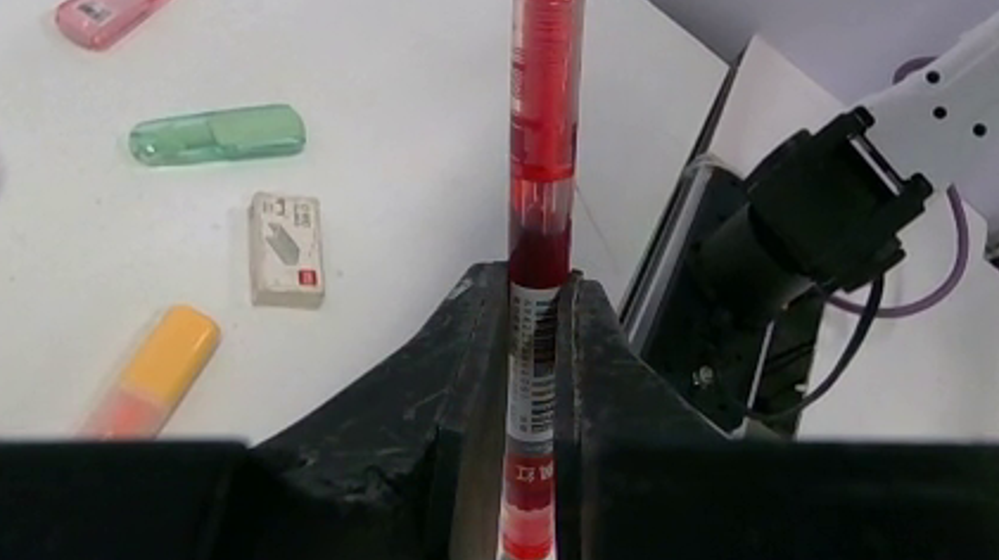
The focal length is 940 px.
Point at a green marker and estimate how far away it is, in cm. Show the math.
Location: (219, 134)
Edges: (128, 143), (306, 128)
Apparent size = sqrt((306 - 128)^2 + (143 - 128)^2) = 179 px
Real size ≈ 8.5 cm
Depth = focal length * real size / apparent size = 940 * 8.5 / 179 = 44.6 cm
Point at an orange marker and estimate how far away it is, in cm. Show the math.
Location: (157, 368)
Edges: (125, 361), (181, 397)
Apparent size = sqrt((181 - 125)^2 + (397 - 361)^2) = 67 px
Real size ≈ 2.6 cm
Depth = focal length * real size / apparent size = 940 * 2.6 / 67 = 36.5 cm
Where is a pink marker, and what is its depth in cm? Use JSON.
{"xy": [124, 1], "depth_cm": 46.8}
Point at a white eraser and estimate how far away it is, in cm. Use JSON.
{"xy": [290, 250], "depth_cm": 43.3}
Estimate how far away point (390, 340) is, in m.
0.45
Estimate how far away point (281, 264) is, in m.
0.43
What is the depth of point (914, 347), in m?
0.68
